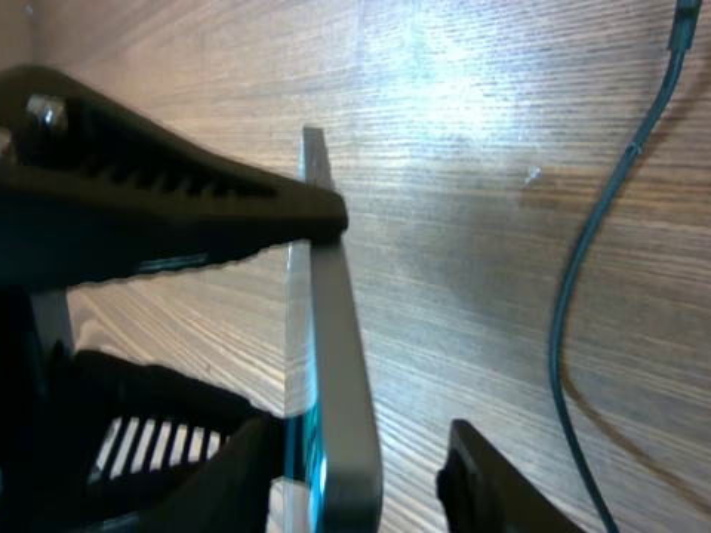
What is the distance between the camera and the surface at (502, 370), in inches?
About 8.5 inches

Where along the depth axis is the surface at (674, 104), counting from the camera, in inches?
About 6.3 inches

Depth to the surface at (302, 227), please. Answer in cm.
About 9.5 centimetres

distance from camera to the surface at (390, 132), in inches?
About 9.7 inches

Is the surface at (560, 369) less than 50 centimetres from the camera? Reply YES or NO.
YES

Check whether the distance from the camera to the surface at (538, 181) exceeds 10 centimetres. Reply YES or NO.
YES

